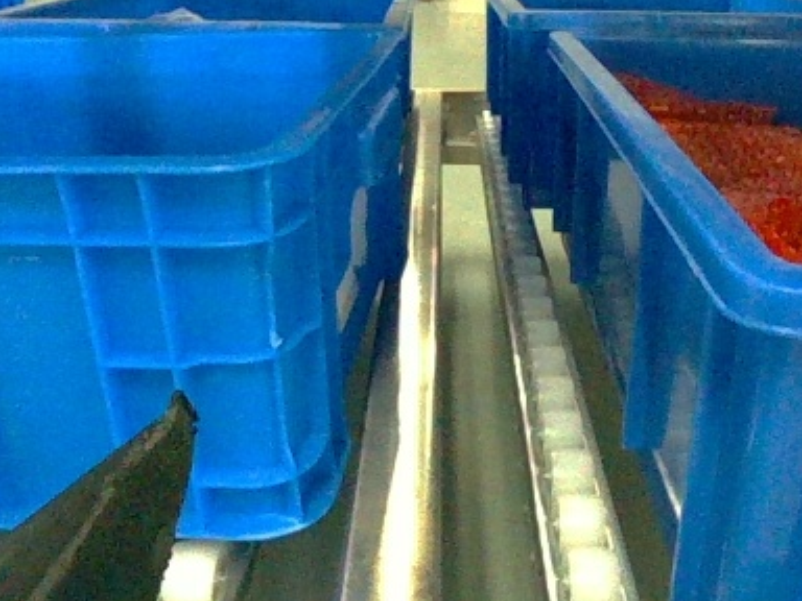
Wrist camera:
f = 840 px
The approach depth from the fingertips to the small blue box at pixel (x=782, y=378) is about 12.0 cm.
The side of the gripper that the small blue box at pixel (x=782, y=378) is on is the right.
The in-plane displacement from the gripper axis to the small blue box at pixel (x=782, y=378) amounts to 9.0 cm to the right and 8.8 cm down.
